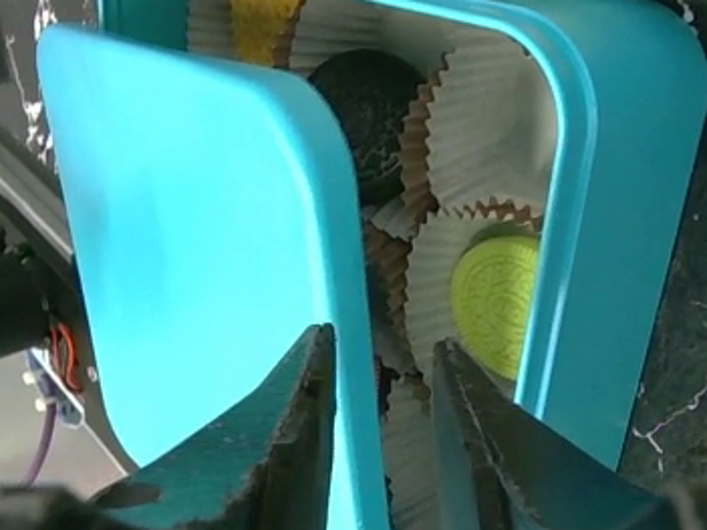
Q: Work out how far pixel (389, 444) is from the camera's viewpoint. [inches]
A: 10.3 inches
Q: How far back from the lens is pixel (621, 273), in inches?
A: 7.0 inches
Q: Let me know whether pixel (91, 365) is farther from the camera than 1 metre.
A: no
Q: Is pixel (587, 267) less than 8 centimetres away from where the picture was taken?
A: no
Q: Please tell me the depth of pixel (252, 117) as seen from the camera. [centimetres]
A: 17.4 centimetres
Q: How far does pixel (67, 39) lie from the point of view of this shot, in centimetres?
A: 25.5 centimetres
